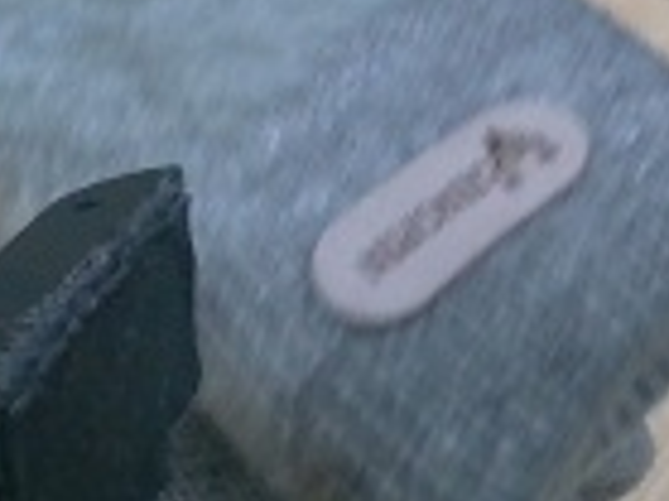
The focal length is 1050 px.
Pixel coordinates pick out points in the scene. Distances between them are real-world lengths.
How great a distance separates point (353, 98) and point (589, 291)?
38 mm

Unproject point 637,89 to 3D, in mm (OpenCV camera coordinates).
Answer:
(38, -20, 127)

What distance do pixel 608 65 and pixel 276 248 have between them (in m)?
0.047

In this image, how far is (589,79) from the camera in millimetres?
128

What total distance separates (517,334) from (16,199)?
0.068m

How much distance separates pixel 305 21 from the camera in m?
0.136

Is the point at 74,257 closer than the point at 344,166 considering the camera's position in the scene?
Yes

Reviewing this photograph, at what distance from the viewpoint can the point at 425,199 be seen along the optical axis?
12.3cm

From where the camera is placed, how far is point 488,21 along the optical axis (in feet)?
0.438

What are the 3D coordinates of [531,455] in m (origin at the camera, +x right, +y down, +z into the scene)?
(0.022, 0.023, 0.116)

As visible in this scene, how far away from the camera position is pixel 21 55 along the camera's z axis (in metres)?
0.141

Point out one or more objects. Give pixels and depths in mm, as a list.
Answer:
- oval label [445, 209]: 122 mm

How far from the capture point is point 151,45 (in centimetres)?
13.8

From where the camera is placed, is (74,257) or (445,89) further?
(445,89)

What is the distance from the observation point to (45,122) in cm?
13.9

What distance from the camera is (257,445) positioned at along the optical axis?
0.410ft

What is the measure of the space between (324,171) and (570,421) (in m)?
0.041
